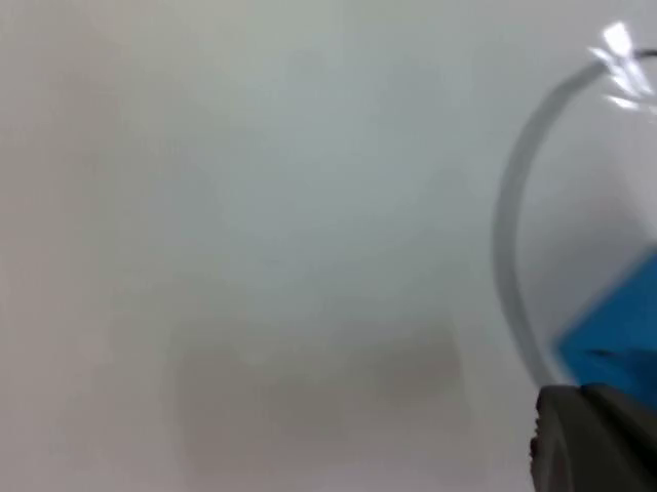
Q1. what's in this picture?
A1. a blurry close view of a pale, slightly shiny surface with a curved grey cable-like strip, a bright blue object at the right edge and a dark gripper part in the bottom corner.

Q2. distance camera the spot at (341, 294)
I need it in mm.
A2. 155 mm

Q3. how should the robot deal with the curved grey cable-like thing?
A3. move it gently and avoid snagging or pulling hard on it.

